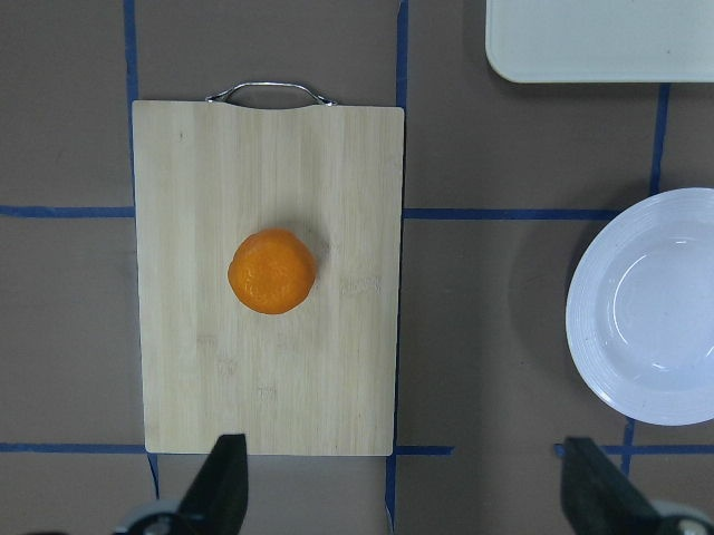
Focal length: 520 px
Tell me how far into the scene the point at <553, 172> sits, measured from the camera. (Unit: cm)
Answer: approximately 48.4 centimeters
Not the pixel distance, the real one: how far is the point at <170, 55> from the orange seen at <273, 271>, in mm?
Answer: approximately 222 millimeters
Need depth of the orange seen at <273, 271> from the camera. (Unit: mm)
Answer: approximately 420 millimeters
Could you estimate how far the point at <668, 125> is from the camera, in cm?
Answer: approximately 47.8 centimeters
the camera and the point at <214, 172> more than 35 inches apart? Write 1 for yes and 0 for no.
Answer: 0
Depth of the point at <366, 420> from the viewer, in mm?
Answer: approximately 512 millimeters
